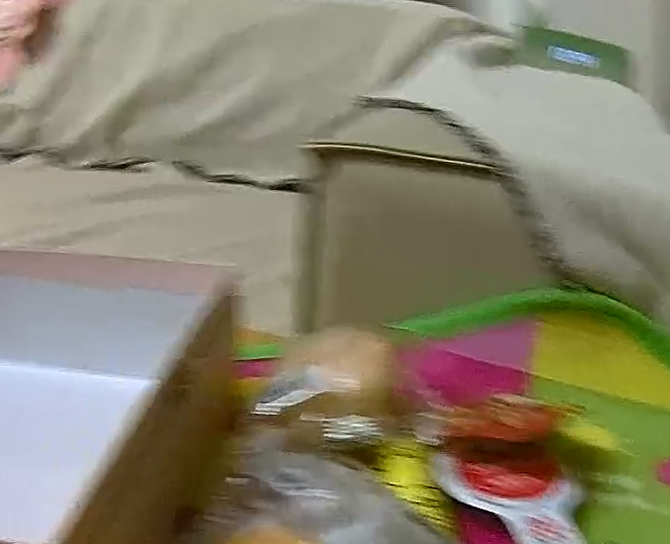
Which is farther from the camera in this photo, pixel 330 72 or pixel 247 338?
pixel 330 72

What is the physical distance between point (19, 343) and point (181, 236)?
42.4 cm

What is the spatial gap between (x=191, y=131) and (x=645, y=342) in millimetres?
783

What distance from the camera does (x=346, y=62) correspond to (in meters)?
0.979

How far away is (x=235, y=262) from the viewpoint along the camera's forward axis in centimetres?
72.4

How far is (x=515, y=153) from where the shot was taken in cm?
39.7

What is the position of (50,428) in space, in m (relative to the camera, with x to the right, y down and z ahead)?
(-0.128, 0.066, 0.316)

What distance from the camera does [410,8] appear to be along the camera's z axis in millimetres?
960

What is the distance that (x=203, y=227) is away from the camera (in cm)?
80.9

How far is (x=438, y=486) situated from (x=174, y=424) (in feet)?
0.352

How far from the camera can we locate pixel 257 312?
62.6 cm

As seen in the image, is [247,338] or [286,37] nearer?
[247,338]

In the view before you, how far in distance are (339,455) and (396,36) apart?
777 millimetres

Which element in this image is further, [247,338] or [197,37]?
[197,37]

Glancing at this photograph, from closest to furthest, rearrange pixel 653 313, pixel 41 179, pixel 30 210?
pixel 653 313 → pixel 30 210 → pixel 41 179

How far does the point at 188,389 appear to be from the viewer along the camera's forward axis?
0.271m

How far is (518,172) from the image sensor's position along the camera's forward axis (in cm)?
38.9

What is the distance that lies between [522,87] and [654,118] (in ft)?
0.419

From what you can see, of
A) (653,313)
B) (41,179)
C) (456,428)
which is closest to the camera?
(456,428)

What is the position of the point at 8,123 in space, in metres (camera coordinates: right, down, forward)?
(-0.512, -0.257, 1.117)

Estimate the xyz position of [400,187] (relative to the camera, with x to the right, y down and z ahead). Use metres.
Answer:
(0.035, -0.046, 0.407)

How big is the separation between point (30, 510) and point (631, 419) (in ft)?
0.979

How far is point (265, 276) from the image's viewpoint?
696 mm
